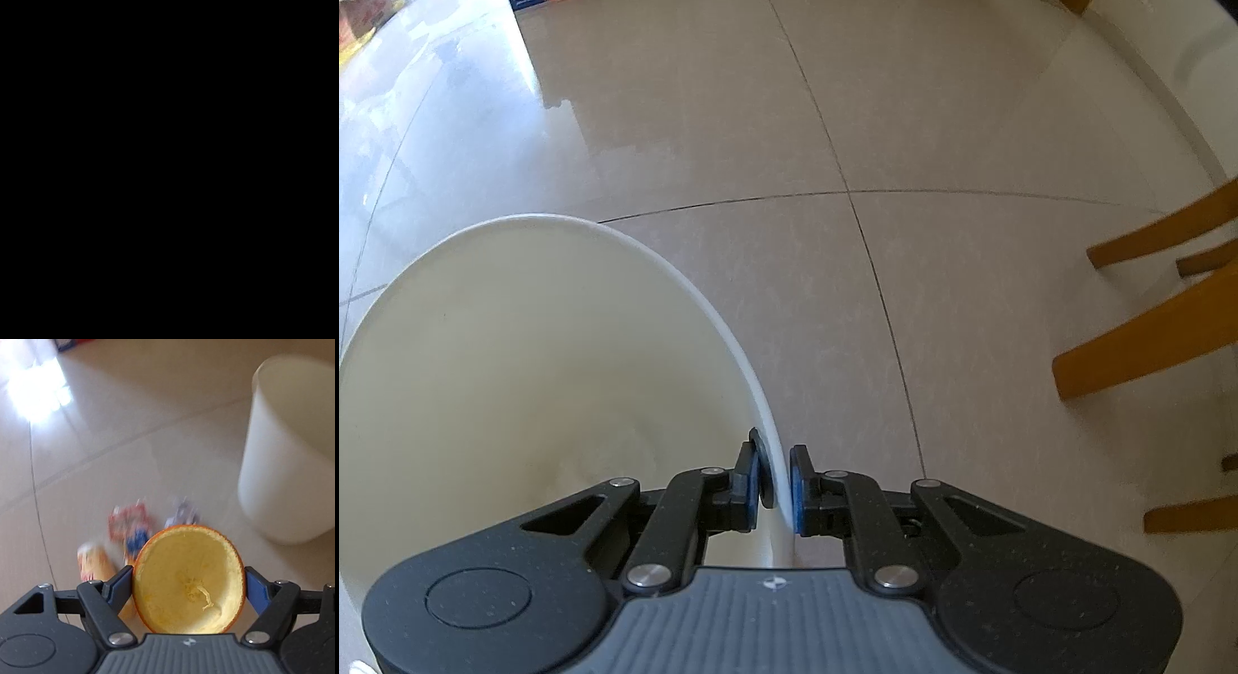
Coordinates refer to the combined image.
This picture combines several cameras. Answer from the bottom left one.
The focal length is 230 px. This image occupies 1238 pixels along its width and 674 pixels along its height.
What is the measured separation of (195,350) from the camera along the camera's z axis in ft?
2.445

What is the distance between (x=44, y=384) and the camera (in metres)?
0.780

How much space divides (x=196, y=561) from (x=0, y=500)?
65.2 cm

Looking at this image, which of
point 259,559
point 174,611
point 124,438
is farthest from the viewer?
point 124,438

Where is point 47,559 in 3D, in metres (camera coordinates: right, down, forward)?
(-0.267, 0.114, 0.465)

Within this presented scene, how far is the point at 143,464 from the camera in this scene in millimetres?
533

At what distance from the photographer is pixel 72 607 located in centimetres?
9.1

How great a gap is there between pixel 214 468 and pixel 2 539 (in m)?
0.557

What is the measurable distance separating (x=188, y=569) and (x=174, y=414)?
53.9cm

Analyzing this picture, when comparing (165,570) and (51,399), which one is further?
(51,399)

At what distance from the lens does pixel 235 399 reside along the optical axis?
605 millimetres

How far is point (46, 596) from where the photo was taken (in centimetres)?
8.2

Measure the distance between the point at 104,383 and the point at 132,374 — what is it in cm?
9.5

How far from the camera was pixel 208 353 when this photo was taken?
2.398ft

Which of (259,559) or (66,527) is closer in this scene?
(259,559)

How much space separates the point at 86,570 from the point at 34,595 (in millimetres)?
307

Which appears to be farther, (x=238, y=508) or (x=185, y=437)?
(x=185, y=437)

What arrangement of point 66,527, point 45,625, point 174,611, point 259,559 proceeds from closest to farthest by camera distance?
point 45,625 → point 174,611 → point 259,559 → point 66,527

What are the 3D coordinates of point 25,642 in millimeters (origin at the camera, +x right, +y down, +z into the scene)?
(-44, 40, 52)

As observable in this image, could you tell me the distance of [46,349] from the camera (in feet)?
3.203

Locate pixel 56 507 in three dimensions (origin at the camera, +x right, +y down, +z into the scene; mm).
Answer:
(-265, -1, 515)

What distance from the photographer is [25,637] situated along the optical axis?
0.055m

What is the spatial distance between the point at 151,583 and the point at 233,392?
652 mm
